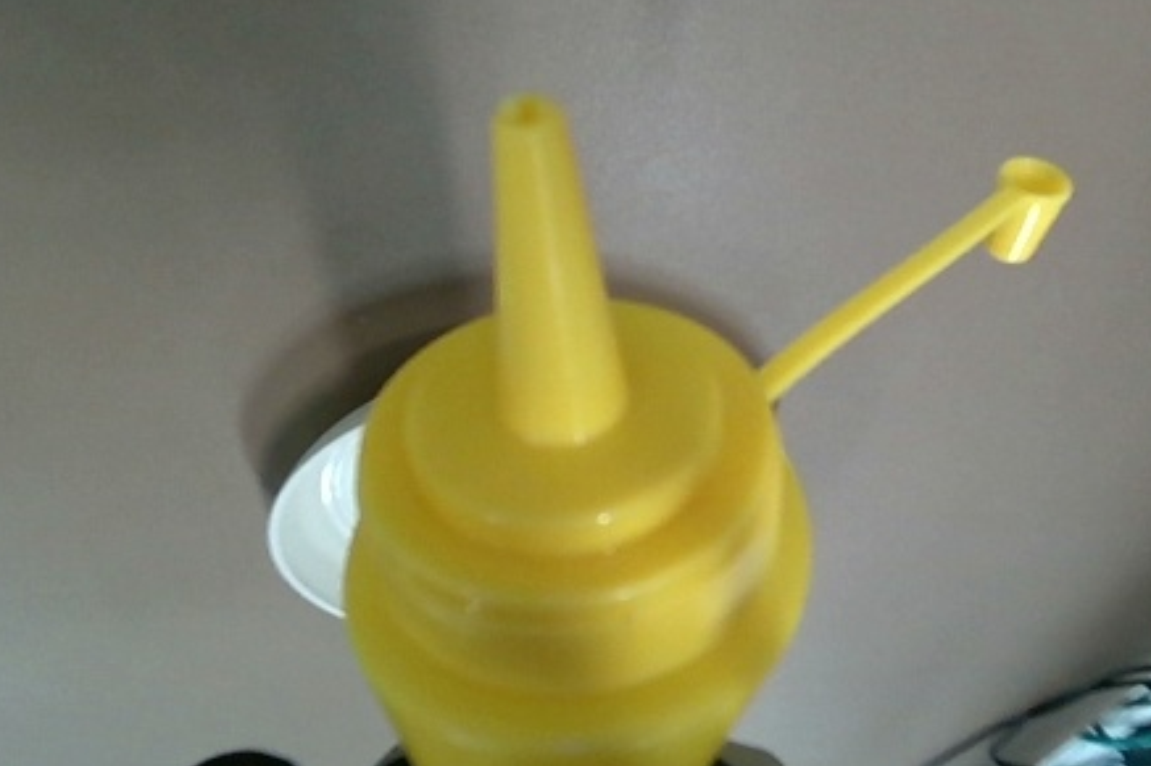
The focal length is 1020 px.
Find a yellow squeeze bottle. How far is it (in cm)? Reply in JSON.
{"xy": [578, 564], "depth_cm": 8.3}
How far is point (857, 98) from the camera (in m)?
0.297
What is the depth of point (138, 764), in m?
0.568
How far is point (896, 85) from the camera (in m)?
0.295
